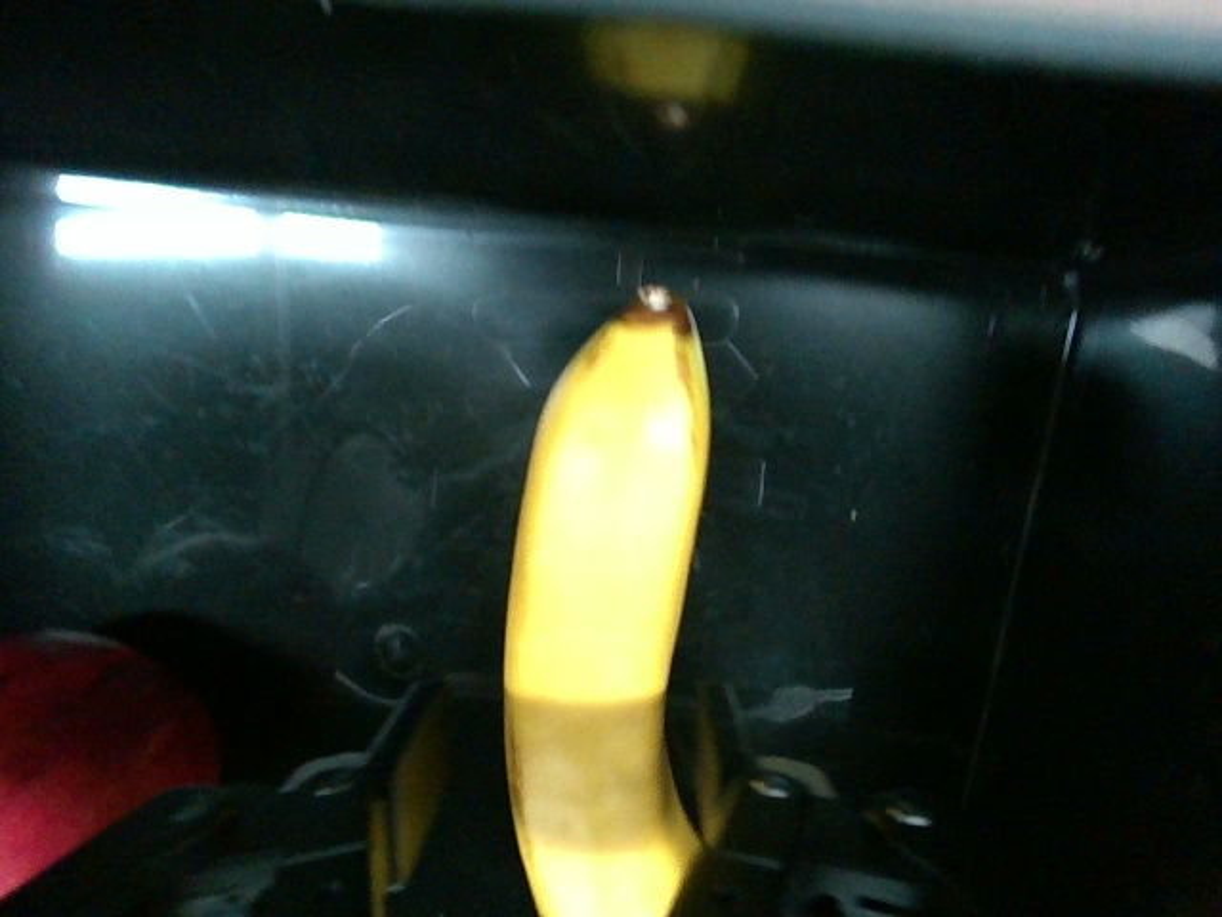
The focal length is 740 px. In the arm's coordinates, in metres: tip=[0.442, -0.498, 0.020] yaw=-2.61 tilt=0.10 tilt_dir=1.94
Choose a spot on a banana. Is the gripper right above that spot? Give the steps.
Banana: pixel (602, 575)
Going straight down, the gripper lands at: (570, 746)
Gap right in the image ≈ 0.009 m
Gap up in the image ≈ 0.046 m
Image right, in the arm's axes = (cos(yaw), sin(yaw)) = (cos(-2.61), sin(-2.61)) = (-0.862, -0.507)
Image up, in the arm's axes = (-sin(yaw), cos(yaw)) = (0.507, -0.862)
Move = gap right × image right + gap up × image up = 0.009 × (-0.862, -0.507) + 0.046 × (0.507, -0.862) = (0.016, -0.044) m
New position = tip + move = (0.442, -0.498) + (0.016, -0.044) = (0.458, -0.542) m
Length of the move = √(0.016² + (-0.044)²) = 0.047 m
Lined up (within 0.02 m)? 0.047 ≥ 0.02, so no
